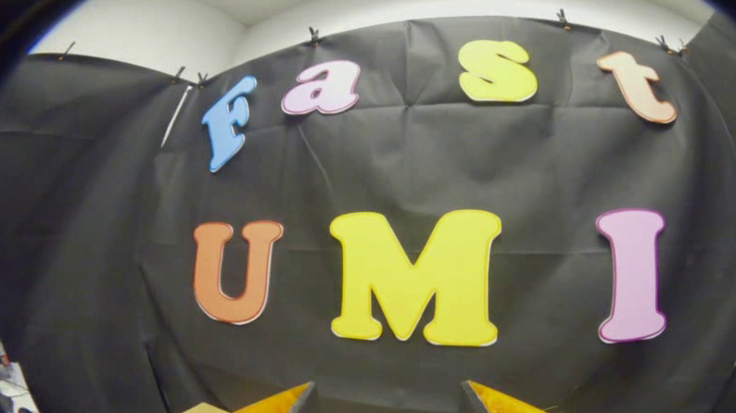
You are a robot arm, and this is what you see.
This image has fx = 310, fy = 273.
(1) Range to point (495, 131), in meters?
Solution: It's roughly 0.574 m from the lens.
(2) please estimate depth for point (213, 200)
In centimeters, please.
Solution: 79.0 cm from the camera.
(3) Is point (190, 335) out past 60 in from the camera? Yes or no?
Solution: no
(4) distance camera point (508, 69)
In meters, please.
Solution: 0.597 m or so.
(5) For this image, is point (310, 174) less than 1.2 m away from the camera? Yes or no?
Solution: yes
